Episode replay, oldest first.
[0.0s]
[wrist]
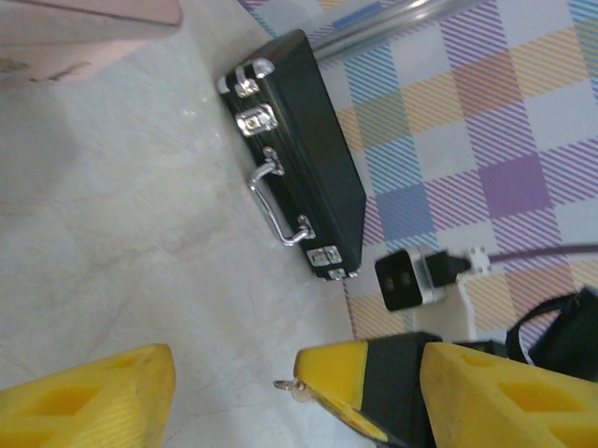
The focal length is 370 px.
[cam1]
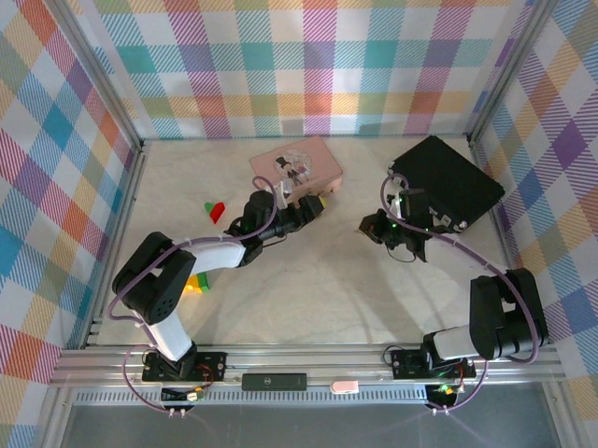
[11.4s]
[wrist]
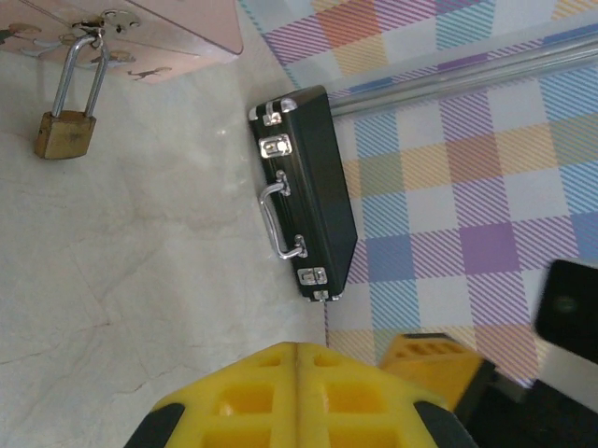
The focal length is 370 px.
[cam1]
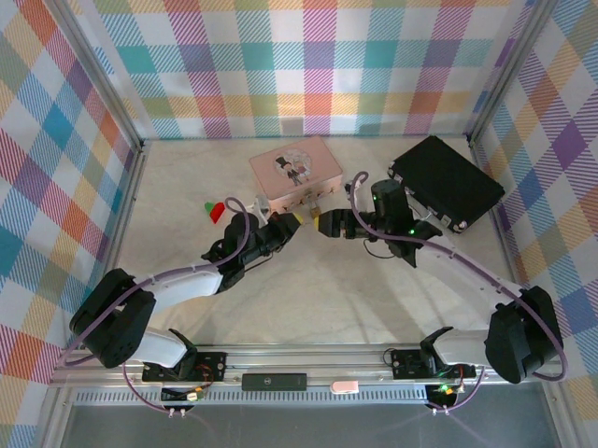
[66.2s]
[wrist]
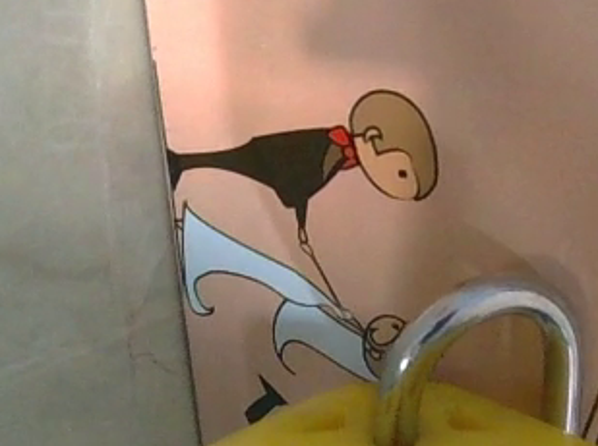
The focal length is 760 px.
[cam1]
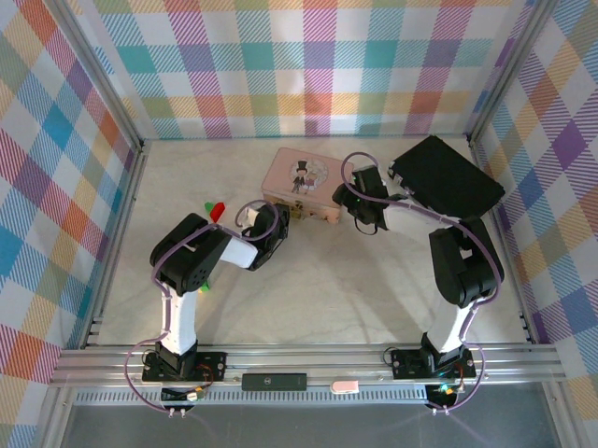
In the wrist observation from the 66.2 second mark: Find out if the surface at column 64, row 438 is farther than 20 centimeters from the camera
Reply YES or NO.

NO

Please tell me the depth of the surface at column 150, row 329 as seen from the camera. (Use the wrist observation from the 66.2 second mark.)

About 11 centimeters.

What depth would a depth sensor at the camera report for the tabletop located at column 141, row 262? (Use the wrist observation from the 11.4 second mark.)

The tabletop located at column 141, row 262 sits about 28 centimeters away.

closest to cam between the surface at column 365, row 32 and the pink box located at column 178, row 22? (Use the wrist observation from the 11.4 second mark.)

The pink box located at column 178, row 22, by the look of it.

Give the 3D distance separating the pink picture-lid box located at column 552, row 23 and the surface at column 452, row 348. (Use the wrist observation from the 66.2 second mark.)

Around 4 centimeters, point to point.

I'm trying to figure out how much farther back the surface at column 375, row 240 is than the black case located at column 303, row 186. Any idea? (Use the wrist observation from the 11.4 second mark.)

Depth difference is 25 centimeters.

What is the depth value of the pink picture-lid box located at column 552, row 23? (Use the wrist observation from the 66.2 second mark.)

Looks like 7 centimeters.

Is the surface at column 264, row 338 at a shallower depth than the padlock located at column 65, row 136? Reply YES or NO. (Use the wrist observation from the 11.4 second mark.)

NO

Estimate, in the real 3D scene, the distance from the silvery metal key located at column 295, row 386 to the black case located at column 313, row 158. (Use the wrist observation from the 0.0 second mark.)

approx 28 centimeters

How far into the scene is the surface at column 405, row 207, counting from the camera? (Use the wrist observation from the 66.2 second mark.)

Its depth is about 8 centimeters.

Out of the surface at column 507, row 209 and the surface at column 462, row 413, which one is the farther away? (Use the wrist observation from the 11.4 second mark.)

I think the surface at column 507, row 209.

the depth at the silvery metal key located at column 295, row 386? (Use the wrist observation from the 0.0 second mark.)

Roughly 20 centimeters from the viewpoint.

